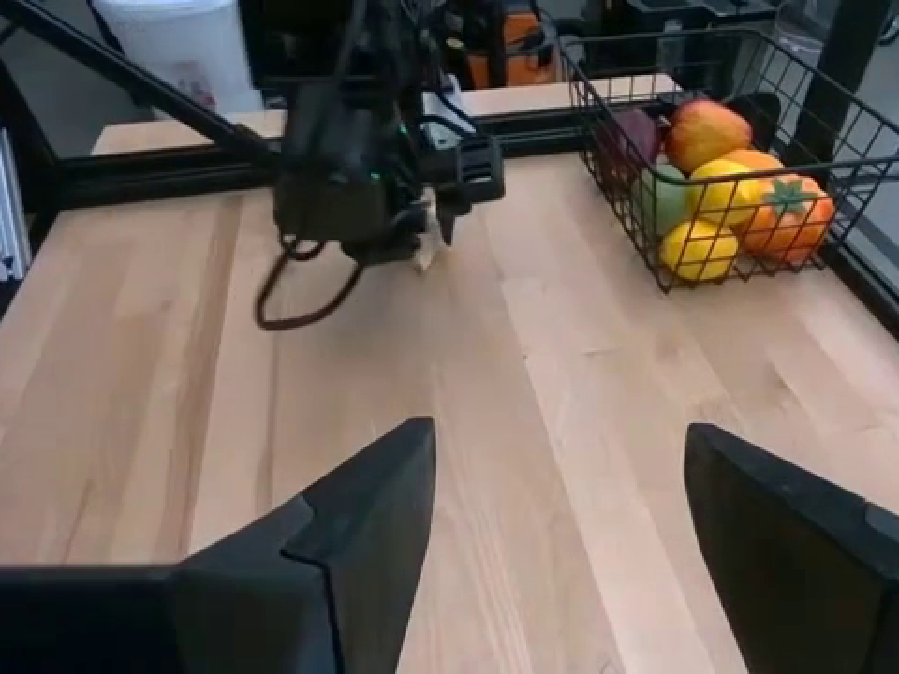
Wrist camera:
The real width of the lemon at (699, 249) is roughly 0.06 m.
